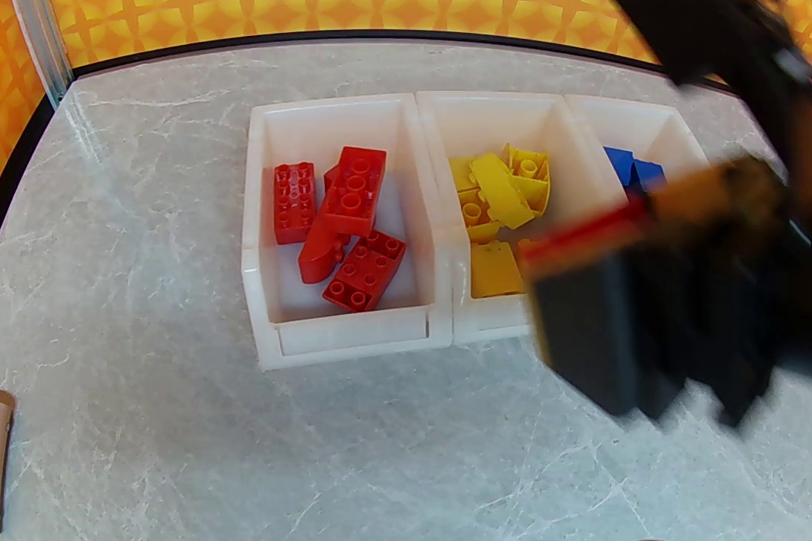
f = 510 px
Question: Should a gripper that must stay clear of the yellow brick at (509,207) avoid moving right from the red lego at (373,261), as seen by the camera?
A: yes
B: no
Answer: A

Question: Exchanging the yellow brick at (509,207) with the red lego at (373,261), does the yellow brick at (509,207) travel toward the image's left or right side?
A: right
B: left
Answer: B

